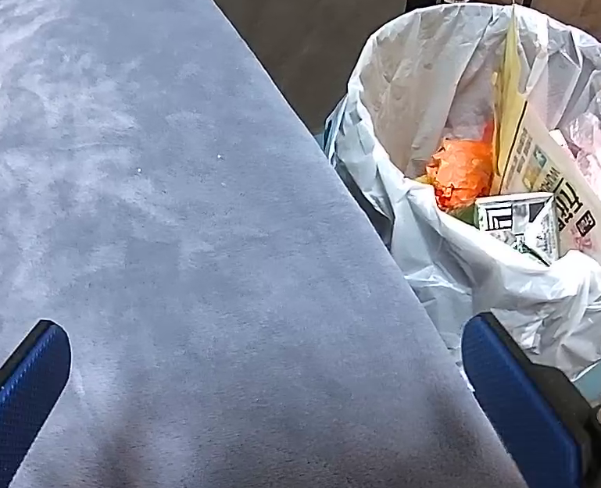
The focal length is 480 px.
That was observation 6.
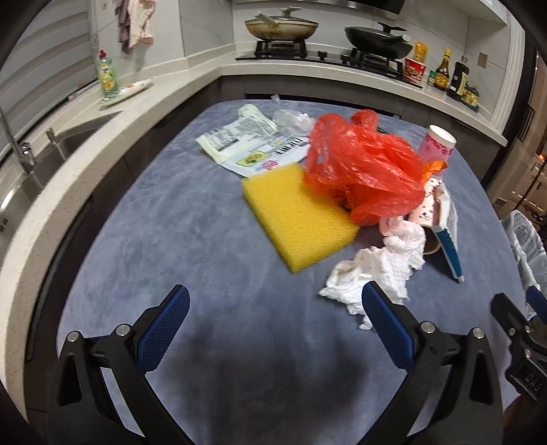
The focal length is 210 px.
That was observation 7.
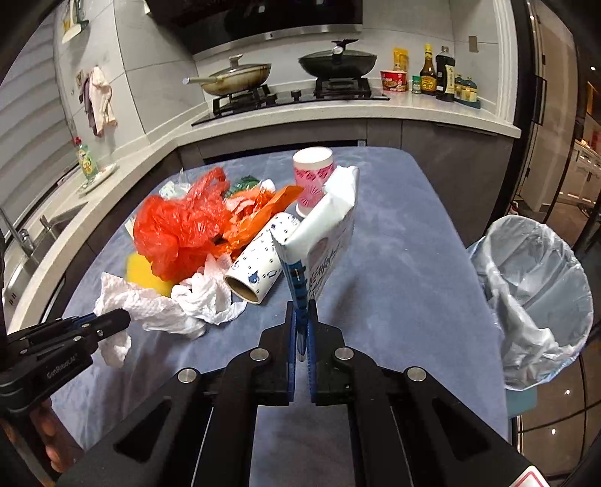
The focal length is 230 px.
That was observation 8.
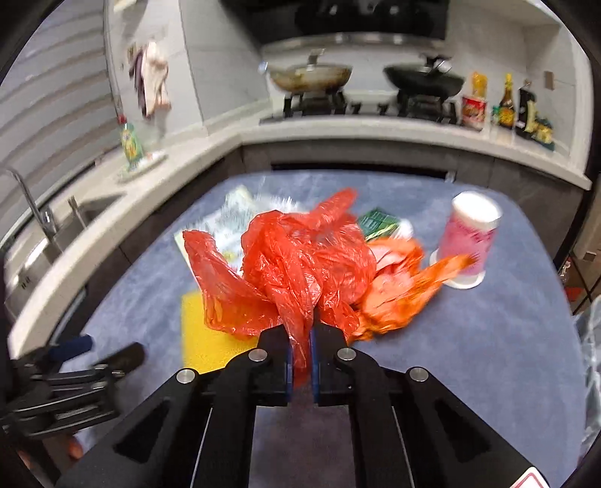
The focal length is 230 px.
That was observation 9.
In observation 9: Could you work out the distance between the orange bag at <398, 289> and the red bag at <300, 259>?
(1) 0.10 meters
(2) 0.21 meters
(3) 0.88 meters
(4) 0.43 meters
(1)
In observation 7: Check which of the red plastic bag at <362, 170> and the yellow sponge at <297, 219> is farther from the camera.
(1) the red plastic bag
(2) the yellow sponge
(2)
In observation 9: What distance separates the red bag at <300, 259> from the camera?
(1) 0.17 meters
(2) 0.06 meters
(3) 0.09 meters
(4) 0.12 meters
(4)
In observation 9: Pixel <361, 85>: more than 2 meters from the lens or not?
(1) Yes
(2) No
(2)
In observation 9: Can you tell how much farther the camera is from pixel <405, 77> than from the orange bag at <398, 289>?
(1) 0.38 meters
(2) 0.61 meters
(1)
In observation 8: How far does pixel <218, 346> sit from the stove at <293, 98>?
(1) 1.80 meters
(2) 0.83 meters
(2)
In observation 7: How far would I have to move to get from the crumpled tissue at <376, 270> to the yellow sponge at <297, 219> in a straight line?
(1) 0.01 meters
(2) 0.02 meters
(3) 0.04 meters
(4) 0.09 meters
(4)
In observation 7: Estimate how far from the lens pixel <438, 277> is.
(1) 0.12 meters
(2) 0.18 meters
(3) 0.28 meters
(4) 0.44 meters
(2)
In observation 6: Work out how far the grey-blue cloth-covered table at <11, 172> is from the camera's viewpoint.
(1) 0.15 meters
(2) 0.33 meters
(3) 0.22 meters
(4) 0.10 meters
(3)
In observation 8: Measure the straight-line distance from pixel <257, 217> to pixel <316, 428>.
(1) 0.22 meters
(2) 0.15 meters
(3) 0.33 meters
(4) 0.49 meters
(1)
